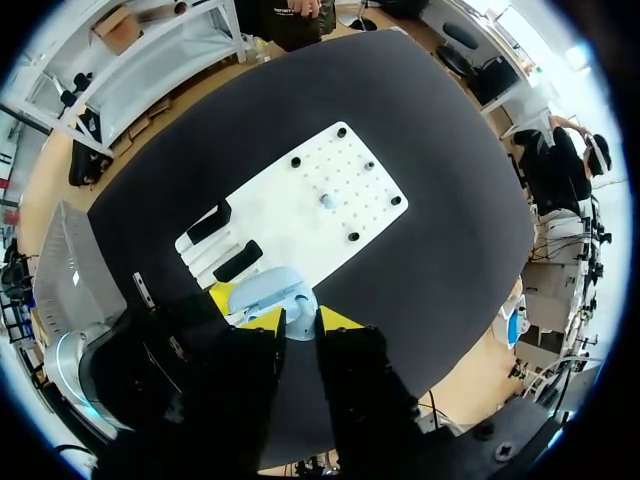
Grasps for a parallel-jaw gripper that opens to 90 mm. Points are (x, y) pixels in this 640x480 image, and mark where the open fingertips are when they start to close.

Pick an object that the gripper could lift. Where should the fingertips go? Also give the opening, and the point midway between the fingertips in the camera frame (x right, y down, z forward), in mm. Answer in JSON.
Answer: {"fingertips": [[205, 211], [223, 237]], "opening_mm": 44, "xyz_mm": [-118, -12, 248]}

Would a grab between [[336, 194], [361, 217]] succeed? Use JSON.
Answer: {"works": false, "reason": "slips"}

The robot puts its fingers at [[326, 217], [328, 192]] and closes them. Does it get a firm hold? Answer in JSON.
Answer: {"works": true}

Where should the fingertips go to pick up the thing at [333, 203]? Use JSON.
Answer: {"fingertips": [[314, 192], [339, 215]]}

